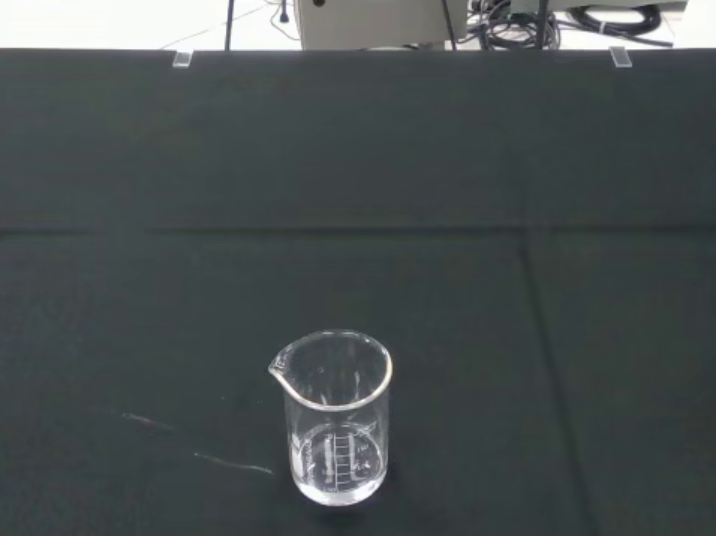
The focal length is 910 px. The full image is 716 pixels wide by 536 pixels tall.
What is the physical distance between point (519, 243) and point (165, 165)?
34.4 centimetres

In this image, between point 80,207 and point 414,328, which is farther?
point 80,207

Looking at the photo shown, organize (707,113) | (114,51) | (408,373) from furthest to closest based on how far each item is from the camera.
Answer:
(114,51) > (707,113) > (408,373)

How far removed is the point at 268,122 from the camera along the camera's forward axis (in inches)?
37.05

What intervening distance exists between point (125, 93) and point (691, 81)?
2.008 feet

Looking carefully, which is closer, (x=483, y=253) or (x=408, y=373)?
(x=408, y=373)

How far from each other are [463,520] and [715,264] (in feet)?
1.118

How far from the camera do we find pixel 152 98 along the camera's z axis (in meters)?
0.979

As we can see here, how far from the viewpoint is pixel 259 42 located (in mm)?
2559

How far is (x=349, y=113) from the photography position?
953mm

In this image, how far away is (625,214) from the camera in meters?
0.817

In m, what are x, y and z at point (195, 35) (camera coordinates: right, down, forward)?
(-0.453, -0.654, 2.599)

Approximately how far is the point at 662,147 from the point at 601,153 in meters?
0.063

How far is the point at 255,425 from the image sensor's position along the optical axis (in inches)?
25.14

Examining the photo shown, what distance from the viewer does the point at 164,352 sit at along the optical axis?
694 millimetres

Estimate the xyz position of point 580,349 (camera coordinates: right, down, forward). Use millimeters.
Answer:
(169, 62, 689)

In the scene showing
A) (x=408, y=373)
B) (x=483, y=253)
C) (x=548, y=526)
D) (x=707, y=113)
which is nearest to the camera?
(x=548, y=526)

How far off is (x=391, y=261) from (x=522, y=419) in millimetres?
195

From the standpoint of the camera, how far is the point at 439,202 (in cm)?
83.4

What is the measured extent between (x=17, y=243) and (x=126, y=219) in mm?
91

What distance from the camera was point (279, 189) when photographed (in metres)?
0.853

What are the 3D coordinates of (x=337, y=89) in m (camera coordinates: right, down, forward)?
(-0.022, -0.194, 0.990)

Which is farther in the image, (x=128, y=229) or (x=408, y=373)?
(x=128, y=229)
